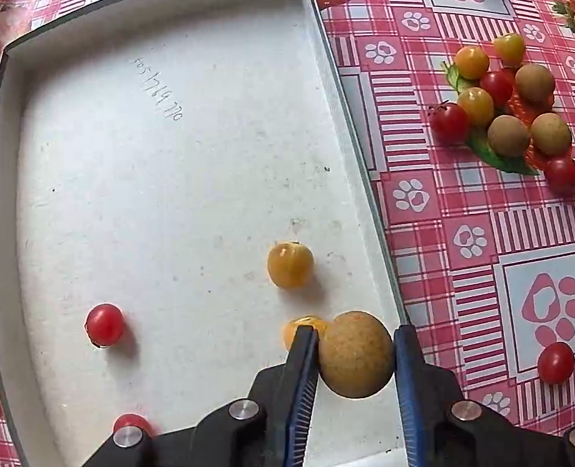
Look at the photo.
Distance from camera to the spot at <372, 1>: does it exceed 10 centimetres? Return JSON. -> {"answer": true}
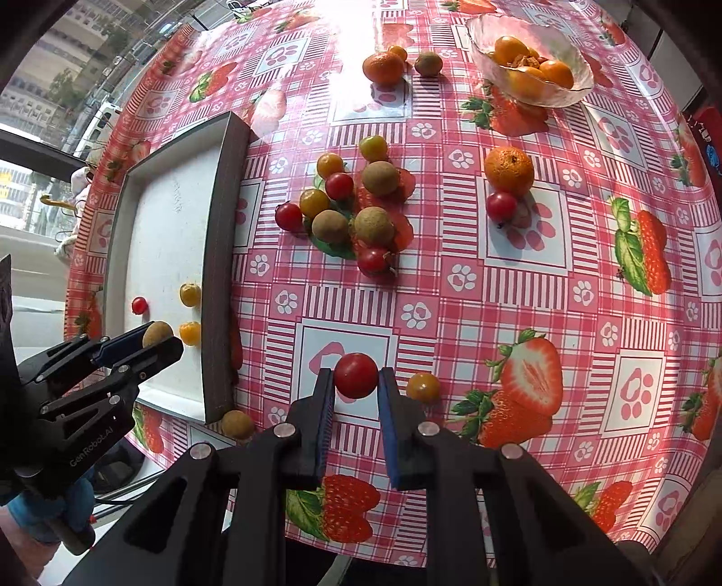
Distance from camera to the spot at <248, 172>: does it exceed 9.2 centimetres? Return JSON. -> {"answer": true}
